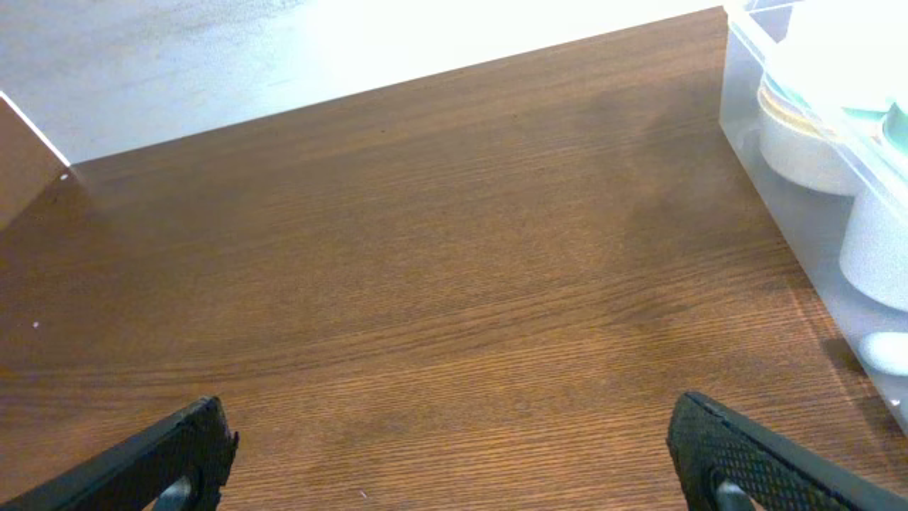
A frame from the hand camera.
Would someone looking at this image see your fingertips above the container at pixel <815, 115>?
No.

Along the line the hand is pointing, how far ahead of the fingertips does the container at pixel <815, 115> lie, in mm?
Only counting the approach direction, the container at pixel <815, 115> is forward of the fingertip plane by 157 mm.

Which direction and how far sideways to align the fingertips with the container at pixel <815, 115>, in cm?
To line the gripper up with the container at pixel <815, 115>, it needs to move 17.3 cm right.

